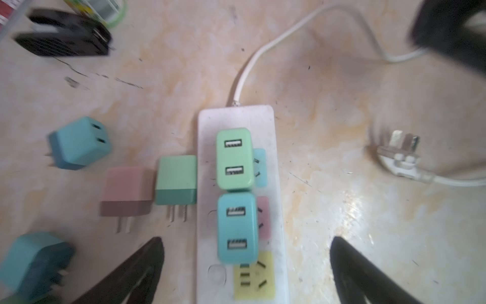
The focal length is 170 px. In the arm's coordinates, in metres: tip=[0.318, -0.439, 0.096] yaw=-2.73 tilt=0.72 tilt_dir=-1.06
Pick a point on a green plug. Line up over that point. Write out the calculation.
Green plug: at (233, 157)
Spot straight below the gripper: (247, 243)
Gap right in the picture ≈ -0.008 m
Gap up in the picture ≈ 0.051 m
Picture right, in the arm's axes = (cos(yaw), sin(yaw)) = (cos(-2.73), sin(-2.73)) = (-0.916, -0.400)
Picture up, in the arm's axes = (-sin(yaw), cos(yaw)) = (0.400, -0.916)
Move = gap right × picture right + gap up × picture up = -0.008 × (-0.916, -0.400) + 0.051 × (0.400, -0.916) = (0.028, -0.044) m
Goal = tip + move = (0.318, -0.439) + (0.028, -0.044) = (0.346, -0.483) m
Length of the move = √(0.028² + (-0.044)²) = 0.052 m
Already lined up (within 0.02 m)? 0.052 ≥ 0.02, so no
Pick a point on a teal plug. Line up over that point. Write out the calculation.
Teal plug: at (237, 227)
Spot straight below the gripper: (247, 243)
Gap right in the picture ≈ -0.006 m
Gap up in the picture ≈ 0.009 m
Picture right, in the arm's axes = (cos(yaw), sin(yaw)) = (cos(-2.73), sin(-2.73)) = (-0.916, -0.400)
Picture up, in the arm's axes = (-sin(yaw), cos(yaw)) = (0.400, -0.916)
Move = gap right × picture right + gap up × picture up = -0.006 × (-0.916, -0.400) + 0.009 × (0.400, -0.916) = (0.009, -0.006) m
Goal = tip + move = (0.318, -0.439) + (0.009, -0.006) = (0.327, -0.445) m
Length of the move = √(0.009² + (-0.006)²) = 0.011 m
Already lined up (within 0.02 m)? 0.011 < 0.02, so yes
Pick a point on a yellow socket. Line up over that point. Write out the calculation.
Yellow socket: at (255, 276)
Spot straight below the gripper: (247, 243)
Gap right in the picture ≈ 0.004 m
Gap up in the picture ≈ -0.034 m
Picture right, in the arm's axes = (cos(yaw), sin(yaw)) = (cos(-2.73), sin(-2.73)) = (-0.916, -0.400)
Picture up, in the arm's axes = (-sin(yaw), cos(yaw)) = (0.400, -0.916)
Move = gap right × picture right + gap up × picture up = 0.004 × (-0.916, -0.400) + (-0.034) × (0.400, -0.916) = (-0.017, 0.030) m
Goal = tip + move = (0.318, -0.439) + (-0.017, 0.030) = (0.301, -0.409) m
Length of the move = √((-0.017)² + 0.030²) = 0.034 m
Already lined up (within 0.02 m)? 0.034 ≥ 0.02, so no
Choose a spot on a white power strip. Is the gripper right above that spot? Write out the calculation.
White power strip: at (237, 118)
Spot straight below the gripper: (247, 243)
Gap right in the picture ≈ -0.012 m
Gap up in the picture ≈ 0.097 m
Picture right, in the arm's axes = (cos(yaw), sin(yaw)) = (cos(-2.73), sin(-2.73)) = (-0.916, -0.400)
Picture up, in the arm's axes = (-sin(yaw), cos(yaw)) = (0.400, -0.916)
Move = gap right × picture right + gap up × picture up = -0.012 × (-0.916, -0.400) + 0.097 × (0.400, -0.916) = (0.050, -0.084) m
Goal = tip + move = (0.318, -0.439) + (0.050, -0.084) = (0.368, -0.523) m
Length of the move = √(0.050² + (-0.084)²) = 0.098 m
Lined up (within 0.02 m)? 0.098 ≥ 0.02, so no
